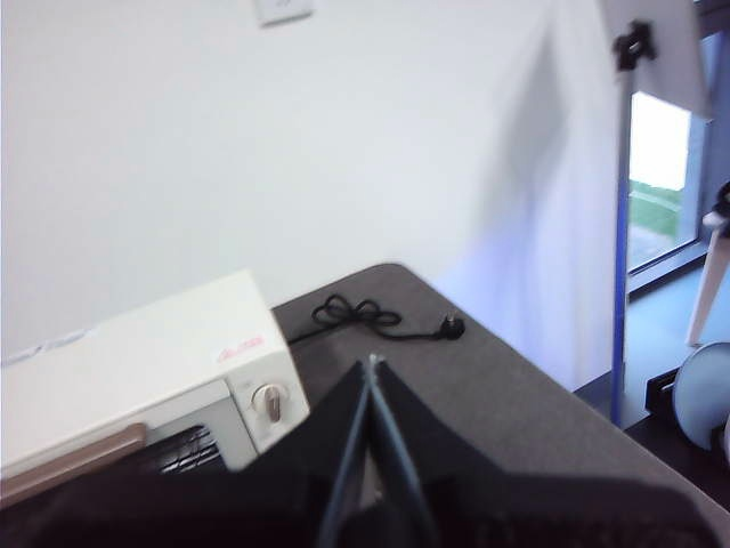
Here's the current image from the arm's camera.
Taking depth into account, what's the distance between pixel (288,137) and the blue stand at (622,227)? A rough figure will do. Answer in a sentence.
The vector from pixel (288,137) to the blue stand at (622,227) has a length of 61 cm.
